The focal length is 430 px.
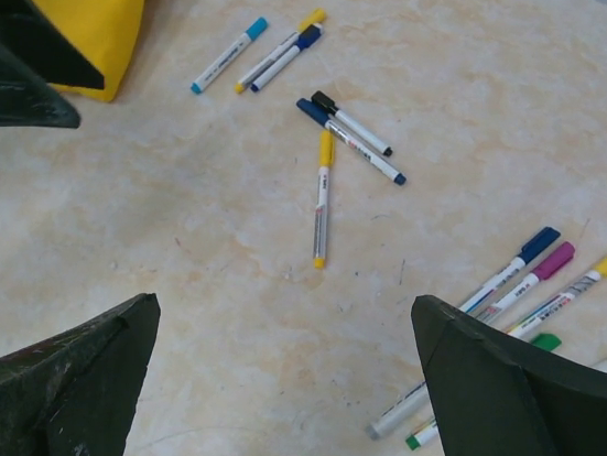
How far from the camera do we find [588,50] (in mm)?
445

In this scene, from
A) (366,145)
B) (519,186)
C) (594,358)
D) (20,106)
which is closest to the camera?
(20,106)

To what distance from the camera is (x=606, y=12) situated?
0.461m

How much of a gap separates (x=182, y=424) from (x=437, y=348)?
289 mm

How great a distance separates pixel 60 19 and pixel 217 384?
434mm

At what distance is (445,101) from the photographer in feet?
1.446

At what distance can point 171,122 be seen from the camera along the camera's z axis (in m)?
0.477

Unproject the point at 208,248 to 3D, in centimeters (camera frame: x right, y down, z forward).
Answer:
(-9.0, 1.9, 40.9)

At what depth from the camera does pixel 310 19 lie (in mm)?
500

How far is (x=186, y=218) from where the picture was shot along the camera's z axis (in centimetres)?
42.5

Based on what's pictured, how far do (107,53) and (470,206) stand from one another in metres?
0.414

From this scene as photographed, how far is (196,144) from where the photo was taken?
460mm

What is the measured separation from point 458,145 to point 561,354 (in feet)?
0.667

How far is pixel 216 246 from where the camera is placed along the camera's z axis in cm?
40.9

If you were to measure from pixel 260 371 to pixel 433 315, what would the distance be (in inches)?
10.08

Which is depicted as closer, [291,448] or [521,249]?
[291,448]

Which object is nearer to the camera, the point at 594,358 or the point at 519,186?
the point at 594,358

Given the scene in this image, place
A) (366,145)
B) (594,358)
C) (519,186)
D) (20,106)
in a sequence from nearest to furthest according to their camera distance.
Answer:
(20,106), (594,358), (519,186), (366,145)

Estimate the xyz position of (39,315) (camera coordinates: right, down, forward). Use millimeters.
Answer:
(-253, 84, 404)

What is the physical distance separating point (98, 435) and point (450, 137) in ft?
1.311

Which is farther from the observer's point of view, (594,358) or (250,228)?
(250,228)

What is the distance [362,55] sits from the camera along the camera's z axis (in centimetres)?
48.0

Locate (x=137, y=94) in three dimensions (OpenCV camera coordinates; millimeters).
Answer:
(-193, -155, 502)
